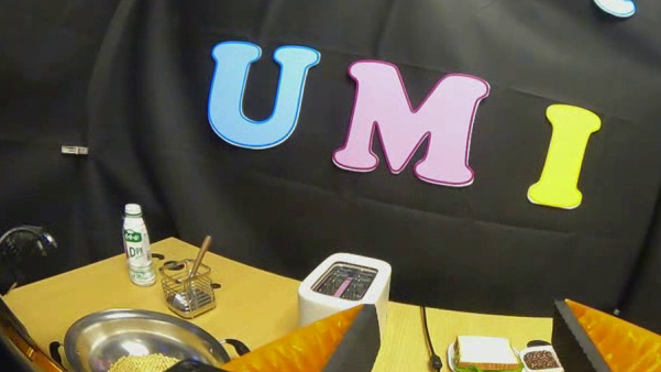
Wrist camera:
1. Tell me which of the point at [565, 44] and the point at [310, 347] sits nearer to the lens.
The point at [310, 347].
2. What's the spatial distance between the point at [634, 285] and the point at [646, 119]?
611 mm.
3. How far from the camera would you say the point at [646, 119] is?
710 mm.
4. How far does the camera sit from the point at [555, 109]?
785 mm.
5. What's the camera's distance to the point at [634, 285]?
768 mm.
6. how far away is the point at [384, 201] from the camera in this shot
930 mm.
